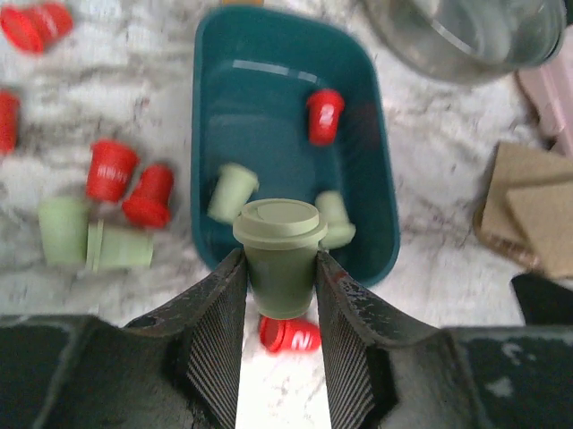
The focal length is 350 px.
**In the actual world, the spot at pixel 148,288 is how far from the spot at pixel 264,160?**
15 cm.

**I want to know how far the spot at pixel 159,272 is from the spot at pixel 430,92.**
38 cm.

**which one is more distant the spot at pixel 121,265 or the spot at pixel 264,160**
The spot at pixel 264,160.

**If I'm looking through this camera, how far away is the spot at pixel 148,288?**
27 cm.

**depth from camera for the spot at pixel 420,21**
36 cm.

**What's the depth to the spot at pixel 430,92?**
44 cm.

